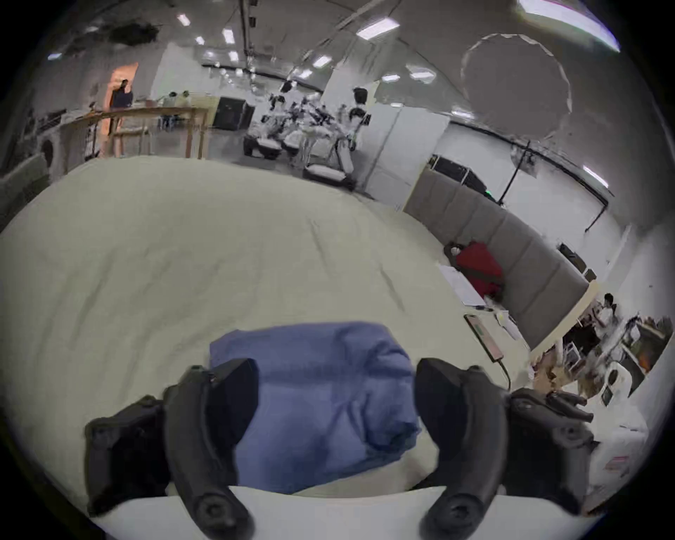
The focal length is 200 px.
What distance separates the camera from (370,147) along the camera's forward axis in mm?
3128

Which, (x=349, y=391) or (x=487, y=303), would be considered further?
(x=487, y=303)

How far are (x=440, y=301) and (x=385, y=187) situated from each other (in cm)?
287.0

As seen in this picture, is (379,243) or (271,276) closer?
(271,276)

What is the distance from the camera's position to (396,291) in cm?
45.2

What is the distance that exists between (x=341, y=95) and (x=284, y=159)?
281.0 centimetres

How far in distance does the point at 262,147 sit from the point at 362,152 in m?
1.805

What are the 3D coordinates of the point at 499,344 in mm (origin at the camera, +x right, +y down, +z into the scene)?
(483, 220, 444)

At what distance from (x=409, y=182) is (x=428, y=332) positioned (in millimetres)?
2717

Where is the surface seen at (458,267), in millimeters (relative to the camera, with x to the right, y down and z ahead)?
(502, -16, 733)

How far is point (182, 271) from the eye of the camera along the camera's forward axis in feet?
0.830

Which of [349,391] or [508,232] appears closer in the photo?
[349,391]

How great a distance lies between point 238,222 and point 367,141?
3.628 meters

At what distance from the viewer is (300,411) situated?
173 millimetres

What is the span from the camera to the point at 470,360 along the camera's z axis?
355 millimetres

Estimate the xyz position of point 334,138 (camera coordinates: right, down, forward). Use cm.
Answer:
(-4.6, -167.8, 218.3)

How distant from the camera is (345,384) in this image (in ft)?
0.681

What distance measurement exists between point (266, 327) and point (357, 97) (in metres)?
2.735

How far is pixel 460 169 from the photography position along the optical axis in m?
3.277

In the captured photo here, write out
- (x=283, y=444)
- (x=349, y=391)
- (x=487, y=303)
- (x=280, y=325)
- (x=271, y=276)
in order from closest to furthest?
(x=283, y=444) → (x=349, y=391) → (x=280, y=325) → (x=271, y=276) → (x=487, y=303)

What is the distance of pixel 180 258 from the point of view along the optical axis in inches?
10.63

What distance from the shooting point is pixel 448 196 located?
0.940 m

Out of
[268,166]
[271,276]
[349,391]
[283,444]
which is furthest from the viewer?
[268,166]
